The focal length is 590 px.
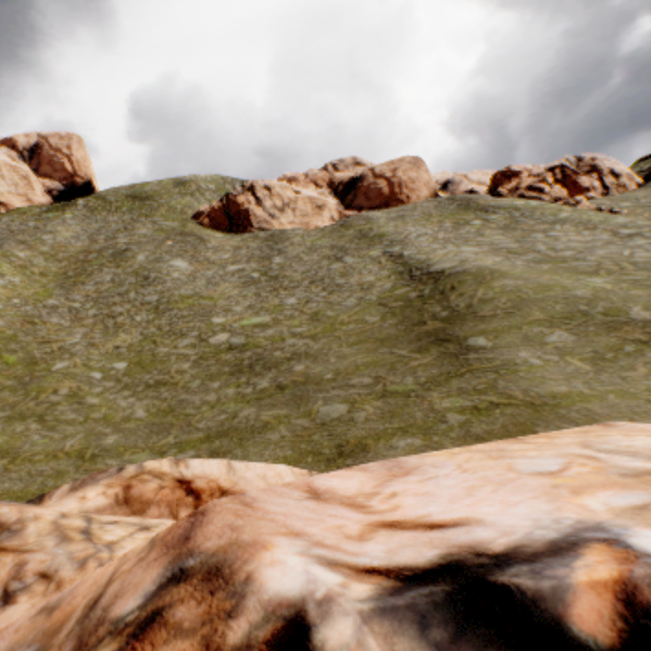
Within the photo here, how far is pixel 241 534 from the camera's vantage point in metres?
3.58

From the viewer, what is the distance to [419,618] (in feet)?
8.83

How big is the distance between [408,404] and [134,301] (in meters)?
26.4

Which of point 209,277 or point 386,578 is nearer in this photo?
point 386,578

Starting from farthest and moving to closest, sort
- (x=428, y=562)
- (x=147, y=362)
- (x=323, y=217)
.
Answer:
(x=323, y=217), (x=147, y=362), (x=428, y=562)

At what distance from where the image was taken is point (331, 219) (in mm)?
59444

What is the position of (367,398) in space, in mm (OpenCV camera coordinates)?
(1412, 2707, 21308)

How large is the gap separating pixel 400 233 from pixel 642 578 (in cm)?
4500

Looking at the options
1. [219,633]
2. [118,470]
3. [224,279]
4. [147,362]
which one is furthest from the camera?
[224,279]

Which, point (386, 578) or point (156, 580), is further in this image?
point (156, 580)

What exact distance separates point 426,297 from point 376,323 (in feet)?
9.54

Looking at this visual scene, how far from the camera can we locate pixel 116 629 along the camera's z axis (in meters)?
3.17

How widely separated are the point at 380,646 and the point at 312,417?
728 inches

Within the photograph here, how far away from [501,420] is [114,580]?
49.2ft

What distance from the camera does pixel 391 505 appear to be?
172 inches

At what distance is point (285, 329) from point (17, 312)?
1958cm

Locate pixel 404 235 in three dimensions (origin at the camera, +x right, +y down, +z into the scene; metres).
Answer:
(5.56, -6.46, 46.13)

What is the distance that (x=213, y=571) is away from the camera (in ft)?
10.9

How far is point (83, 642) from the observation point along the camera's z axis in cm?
321

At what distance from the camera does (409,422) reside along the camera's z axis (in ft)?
61.2

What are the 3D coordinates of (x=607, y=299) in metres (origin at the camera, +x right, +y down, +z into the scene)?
(10.98, -0.84, 25.47)

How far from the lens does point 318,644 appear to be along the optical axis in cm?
257

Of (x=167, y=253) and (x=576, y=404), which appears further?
(x=167, y=253)
